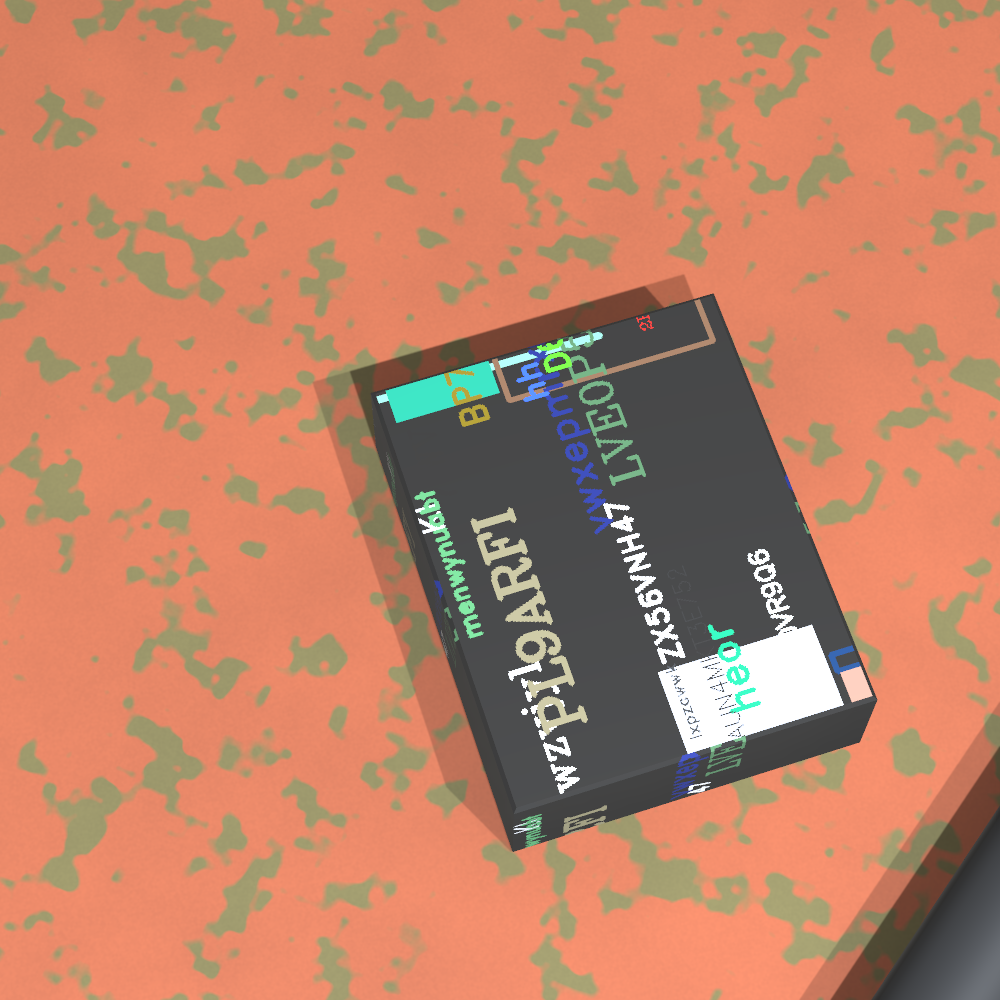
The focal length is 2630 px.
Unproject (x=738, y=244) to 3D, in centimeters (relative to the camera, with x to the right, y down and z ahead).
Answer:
(5.1, -5.5, 56.4)

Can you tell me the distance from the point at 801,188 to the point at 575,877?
0.528 feet

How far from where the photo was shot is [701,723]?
49.3 cm

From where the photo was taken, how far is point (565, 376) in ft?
1.709

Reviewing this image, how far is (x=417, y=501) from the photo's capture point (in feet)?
1.674

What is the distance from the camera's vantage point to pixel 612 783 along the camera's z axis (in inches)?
19.25

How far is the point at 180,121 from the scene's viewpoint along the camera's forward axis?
575mm

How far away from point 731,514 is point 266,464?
0.326 feet

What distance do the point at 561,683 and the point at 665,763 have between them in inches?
0.97

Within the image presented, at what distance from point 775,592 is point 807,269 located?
0.294 ft

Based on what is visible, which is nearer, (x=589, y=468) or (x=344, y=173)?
(x=589, y=468)

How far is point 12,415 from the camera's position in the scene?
547 millimetres

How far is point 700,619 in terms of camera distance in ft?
1.643

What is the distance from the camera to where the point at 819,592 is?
1.650ft

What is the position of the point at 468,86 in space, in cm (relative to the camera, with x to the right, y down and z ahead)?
(-0.7, -9.1, 57.9)

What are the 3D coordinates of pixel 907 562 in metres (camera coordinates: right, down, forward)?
(0.083, 0.013, 0.535)

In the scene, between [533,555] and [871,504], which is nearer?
[533,555]

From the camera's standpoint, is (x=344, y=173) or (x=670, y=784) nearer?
(x=670, y=784)

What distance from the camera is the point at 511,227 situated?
0.565m

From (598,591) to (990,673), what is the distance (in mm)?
84

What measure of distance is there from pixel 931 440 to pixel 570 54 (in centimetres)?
11.9
